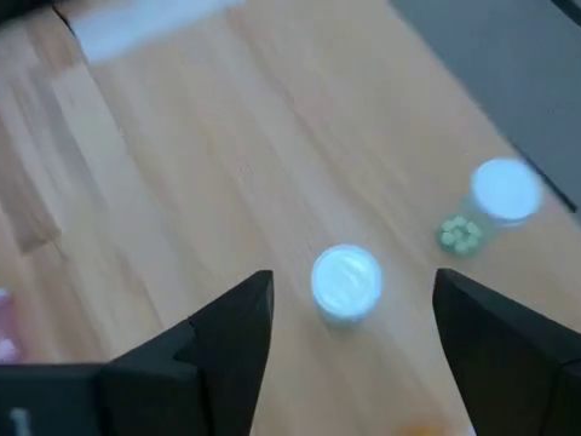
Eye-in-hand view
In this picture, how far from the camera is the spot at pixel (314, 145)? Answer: around 22.9 cm
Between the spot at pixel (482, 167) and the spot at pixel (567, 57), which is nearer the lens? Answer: the spot at pixel (482, 167)
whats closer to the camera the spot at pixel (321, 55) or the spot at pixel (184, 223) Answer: the spot at pixel (184, 223)
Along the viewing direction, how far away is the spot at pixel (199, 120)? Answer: around 24.1 cm
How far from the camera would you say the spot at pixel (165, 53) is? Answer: around 26.2 cm
